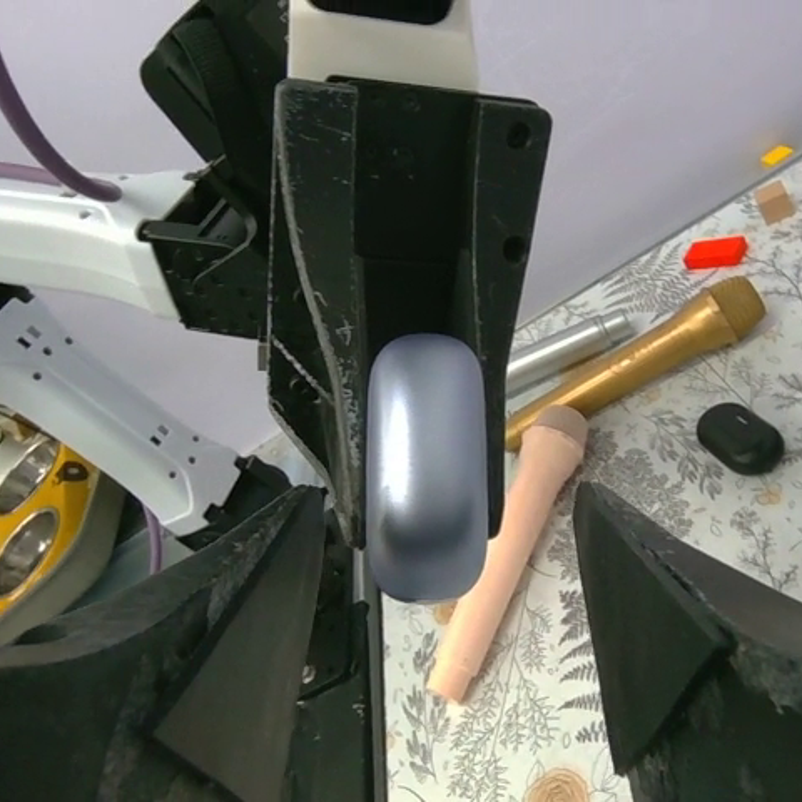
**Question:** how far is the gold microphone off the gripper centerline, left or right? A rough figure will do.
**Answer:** right 0.20 m

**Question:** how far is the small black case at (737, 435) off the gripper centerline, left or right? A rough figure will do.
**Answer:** right 0.19 m

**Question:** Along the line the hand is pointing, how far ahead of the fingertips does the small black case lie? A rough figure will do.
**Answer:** 0.21 m

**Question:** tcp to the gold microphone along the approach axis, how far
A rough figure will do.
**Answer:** 0.32 m

